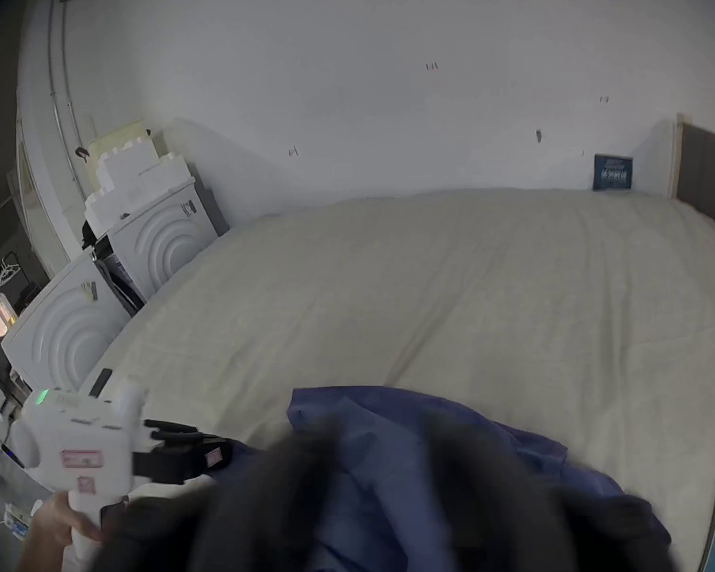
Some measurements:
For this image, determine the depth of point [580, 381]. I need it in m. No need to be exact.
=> Along the camera's viewing axis, point [580, 381] is 0.24 meters out.
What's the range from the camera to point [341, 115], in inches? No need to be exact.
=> The range from the camera to point [341, 115] is 37 inches.
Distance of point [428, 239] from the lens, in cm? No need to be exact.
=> Looking through the camera, point [428, 239] is about 61 centimeters away.
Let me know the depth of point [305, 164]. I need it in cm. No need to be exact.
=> Along the camera's viewing axis, point [305, 164] is 111 centimeters out.
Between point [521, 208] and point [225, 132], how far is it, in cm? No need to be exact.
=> The straight-line distance between point [225, 132] and point [521, 208] is 133 centimeters.
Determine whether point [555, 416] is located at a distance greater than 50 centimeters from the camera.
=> No
